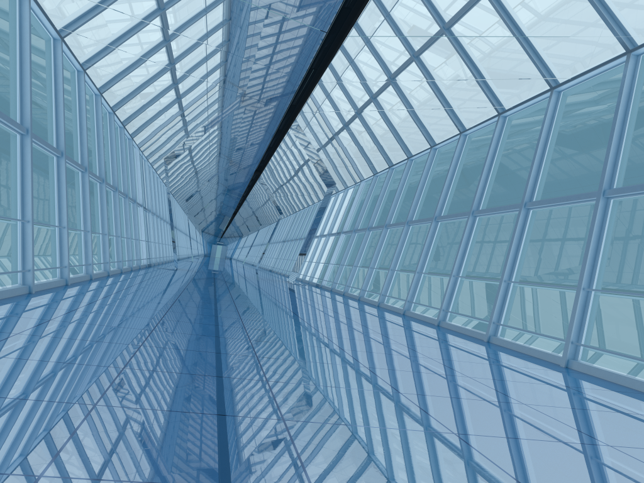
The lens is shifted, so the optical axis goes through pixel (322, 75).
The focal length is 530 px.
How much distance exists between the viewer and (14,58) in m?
30.6

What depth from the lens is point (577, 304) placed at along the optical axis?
22.4ft

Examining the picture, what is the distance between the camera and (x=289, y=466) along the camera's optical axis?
2.30 meters

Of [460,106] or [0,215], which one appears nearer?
[460,106]

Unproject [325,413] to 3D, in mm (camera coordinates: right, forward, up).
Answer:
(21, 3192, -2026)

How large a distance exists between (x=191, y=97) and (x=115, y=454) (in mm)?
9764

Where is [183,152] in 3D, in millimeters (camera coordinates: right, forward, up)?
(-4955, 19114, -2762)

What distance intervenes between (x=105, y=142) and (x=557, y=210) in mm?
30404

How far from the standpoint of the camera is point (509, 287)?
28.6ft

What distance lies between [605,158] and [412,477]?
6.43 m

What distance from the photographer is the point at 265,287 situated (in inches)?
655

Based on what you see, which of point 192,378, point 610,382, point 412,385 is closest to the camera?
point 192,378

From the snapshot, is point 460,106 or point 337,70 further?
point 460,106

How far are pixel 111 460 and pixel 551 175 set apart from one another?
136 ft

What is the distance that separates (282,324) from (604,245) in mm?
38771

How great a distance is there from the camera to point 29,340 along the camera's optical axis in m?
4.25

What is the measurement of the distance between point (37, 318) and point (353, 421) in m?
3.82

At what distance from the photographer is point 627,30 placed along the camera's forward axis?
7276 millimetres

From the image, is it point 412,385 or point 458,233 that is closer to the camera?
point 412,385

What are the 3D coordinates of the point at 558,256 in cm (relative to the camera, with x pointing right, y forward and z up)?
(1614, 3629, -1236)

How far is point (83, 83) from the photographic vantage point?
12.4 meters

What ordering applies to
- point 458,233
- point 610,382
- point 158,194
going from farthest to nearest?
point 458,233 → point 158,194 → point 610,382

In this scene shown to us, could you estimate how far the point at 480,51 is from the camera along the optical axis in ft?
25.2
